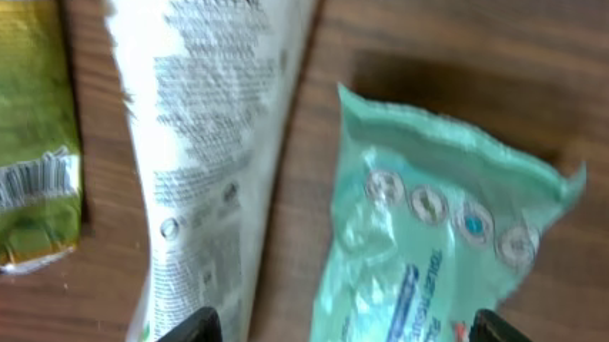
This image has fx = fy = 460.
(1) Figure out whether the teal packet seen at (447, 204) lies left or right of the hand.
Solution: right
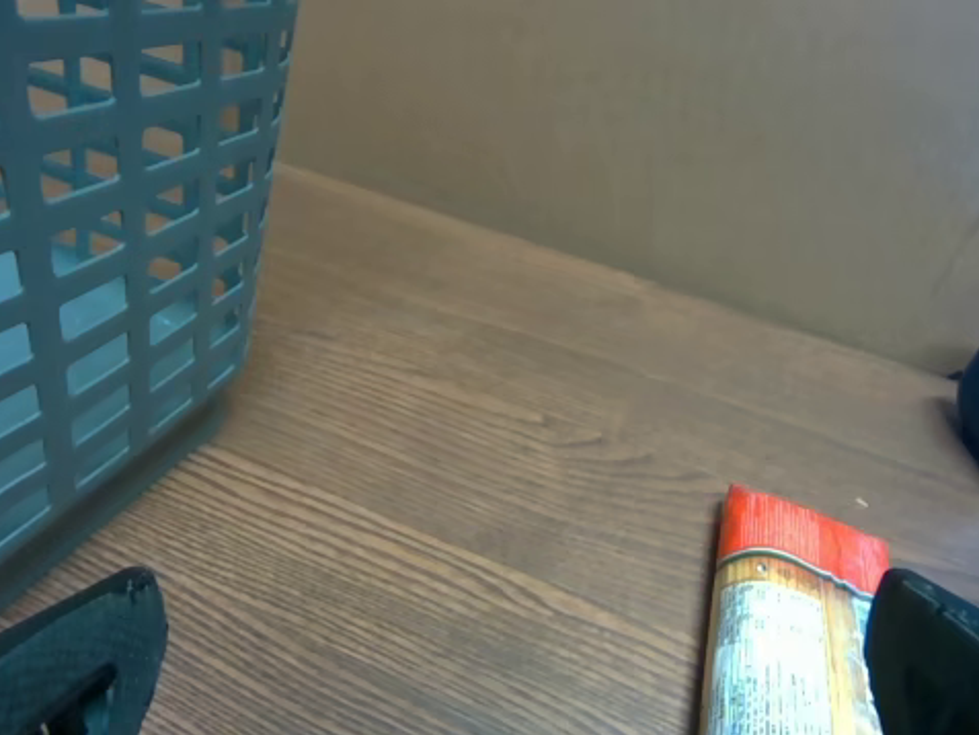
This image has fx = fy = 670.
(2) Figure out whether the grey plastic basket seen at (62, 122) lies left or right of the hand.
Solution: left
